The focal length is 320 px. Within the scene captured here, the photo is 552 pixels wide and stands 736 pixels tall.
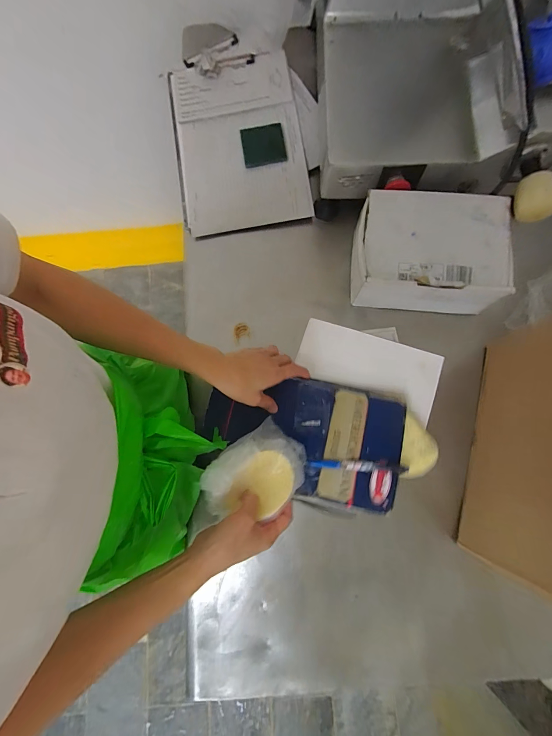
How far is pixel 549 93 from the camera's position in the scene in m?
0.41

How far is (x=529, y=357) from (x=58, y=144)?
110.2 cm

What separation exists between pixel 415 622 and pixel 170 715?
115.1 centimetres

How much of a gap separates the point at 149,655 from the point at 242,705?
0.35 metres

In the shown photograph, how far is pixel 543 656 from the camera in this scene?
0.40m

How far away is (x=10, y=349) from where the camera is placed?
182 millimetres

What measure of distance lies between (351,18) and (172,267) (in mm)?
1044

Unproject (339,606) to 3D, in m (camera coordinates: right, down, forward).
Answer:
(0.087, 0.325, 0.430)

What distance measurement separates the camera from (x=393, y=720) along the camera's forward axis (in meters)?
0.99

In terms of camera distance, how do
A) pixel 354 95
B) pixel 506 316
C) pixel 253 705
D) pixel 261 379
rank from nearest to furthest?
pixel 261 379, pixel 506 316, pixel 354 95, pixel 253 705

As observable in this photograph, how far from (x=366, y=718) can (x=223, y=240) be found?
1.47m

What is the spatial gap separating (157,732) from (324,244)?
1.57m

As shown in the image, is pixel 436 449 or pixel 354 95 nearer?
pixel 436 449

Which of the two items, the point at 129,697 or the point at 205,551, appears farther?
the point at 129,697

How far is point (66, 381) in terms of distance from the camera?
0.22 m

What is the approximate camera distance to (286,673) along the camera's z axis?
1.376 feet

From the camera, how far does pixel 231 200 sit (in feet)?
1.82

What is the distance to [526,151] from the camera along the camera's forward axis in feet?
1.39

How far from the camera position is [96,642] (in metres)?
0.27

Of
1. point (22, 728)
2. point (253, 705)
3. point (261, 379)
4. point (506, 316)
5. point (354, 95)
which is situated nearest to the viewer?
point (22, 728)

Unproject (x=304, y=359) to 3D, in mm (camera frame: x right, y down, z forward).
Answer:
(47, -14, 519)

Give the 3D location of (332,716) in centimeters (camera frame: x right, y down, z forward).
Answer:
(18.2, 112.4, 102.3)

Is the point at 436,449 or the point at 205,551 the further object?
the point at 436,449
